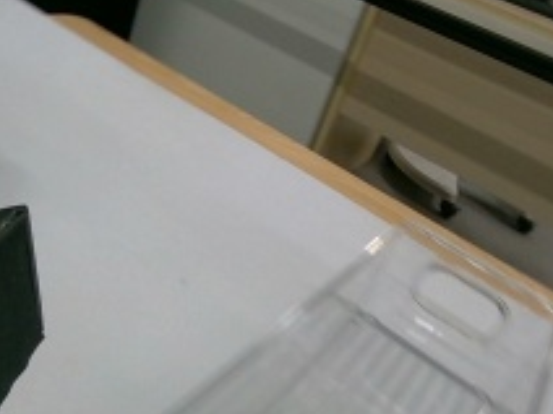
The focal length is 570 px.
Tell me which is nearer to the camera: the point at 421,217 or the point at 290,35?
the point at 421,217

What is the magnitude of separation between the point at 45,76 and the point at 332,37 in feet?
3.803

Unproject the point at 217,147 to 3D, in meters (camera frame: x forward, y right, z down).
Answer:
(0.508, -0.053, -0.054)

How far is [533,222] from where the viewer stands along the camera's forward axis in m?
2.159

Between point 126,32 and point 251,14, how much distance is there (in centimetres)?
39.0

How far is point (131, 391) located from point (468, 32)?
1.025 metres

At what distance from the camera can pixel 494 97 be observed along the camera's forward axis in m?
1.403

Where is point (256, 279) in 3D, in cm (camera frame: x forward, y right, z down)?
(36.6, -1.3, 4.7)

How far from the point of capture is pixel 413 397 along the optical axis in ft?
1.059

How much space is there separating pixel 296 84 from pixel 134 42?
0.632 m

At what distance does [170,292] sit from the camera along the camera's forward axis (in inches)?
12.89

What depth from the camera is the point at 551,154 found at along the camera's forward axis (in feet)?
4.504

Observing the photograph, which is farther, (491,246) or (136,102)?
(491,246)

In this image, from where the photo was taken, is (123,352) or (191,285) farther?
(191,285)

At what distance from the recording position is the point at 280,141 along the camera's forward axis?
0.611m

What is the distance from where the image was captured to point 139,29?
187.1 cm

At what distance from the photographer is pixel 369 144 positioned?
2101 millimetres

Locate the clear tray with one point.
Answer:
(382,399)
